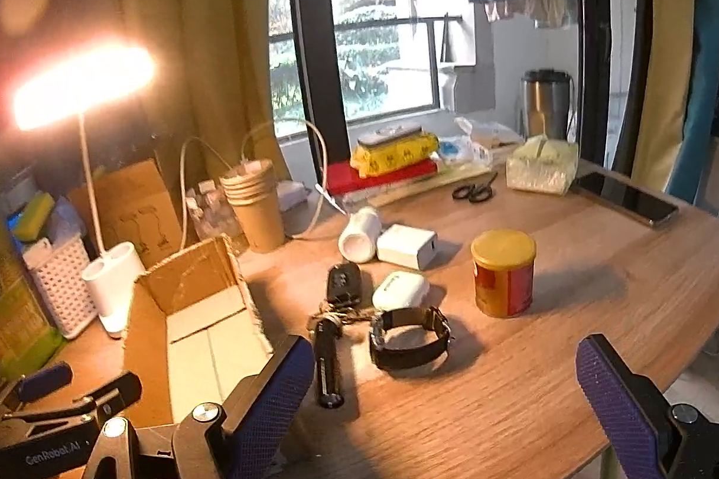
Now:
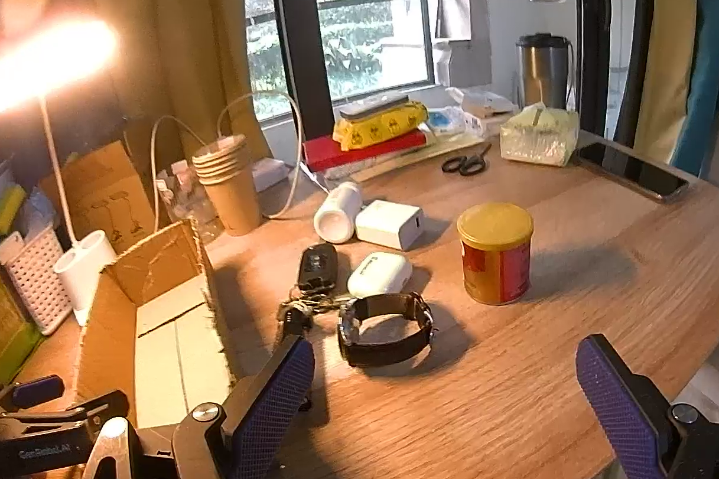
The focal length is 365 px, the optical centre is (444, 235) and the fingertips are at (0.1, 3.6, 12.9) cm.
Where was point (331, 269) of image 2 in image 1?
[355, 286]
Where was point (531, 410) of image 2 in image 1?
[534, 405]
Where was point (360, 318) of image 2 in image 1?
[385, 328]
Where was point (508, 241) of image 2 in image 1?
[515, 262]
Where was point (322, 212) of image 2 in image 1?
[347, 235]
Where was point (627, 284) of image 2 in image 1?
[619, 299]
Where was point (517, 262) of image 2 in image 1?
[522, 281]
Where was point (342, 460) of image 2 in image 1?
[372, 448]
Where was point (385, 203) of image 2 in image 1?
[403, 227]
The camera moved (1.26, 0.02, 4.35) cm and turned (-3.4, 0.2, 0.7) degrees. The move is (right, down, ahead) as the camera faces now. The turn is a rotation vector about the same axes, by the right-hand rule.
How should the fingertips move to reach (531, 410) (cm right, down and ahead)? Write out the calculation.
In image 1: (534, 405)
Lens distortion: noticeable, but triangulation still works here
Without the rotation = (534, 405) rotated by (3.4, -0.2, -0.7) degrees = (532, 378)
Disparity in y = 378 - 410 = -32 px
Pixels from centre = 378 - 235 = 143 px
Depth = (focal length * move down - pixels from centre * move ahead) / disparity = (365 * 0.02 - 143 * 4.35) / (-32) = (7.3 - 622.05) / (-32) = -614.75 / (-32) = 19.2 cm
Right of the camera ~ 5.1 cm
Down from the camera ~ 10.3 cm
From the fingertips = (right, down, depth) - fingertips = (5.1, 10.3, 19.2) - (0.1, 3.6, 12.9) = (5.0, 6.7, 6.3) cm
Between the fingers? no
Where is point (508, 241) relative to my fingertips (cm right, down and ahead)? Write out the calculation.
In image 1: (515, 262)
Lens distortion: small
Without the rotation = (515, 262) rotated by (3.4, -0.2, -0.7) degrees = (514, 239)
Disparity in x = 514 - 508 = 6 px, too small to triangulate
Depth ~ 24.8 cm
Right of the camera = (x - centre x) * depth / focal length = (508 - 444) * 24.8 / 365 = 4.3 cm
Down from the camera = (y - centre y) * depth / focal length = (241 - 235) * 24.8 / 365 = 0.4 cm
From the fingertips = (right, down, depth) - fingertips = (4.3, 0.4, 24.8) - (0.1, 3.6, 12.9) = (4.2, -3.2, 11.9) cm
Between the fingers? no
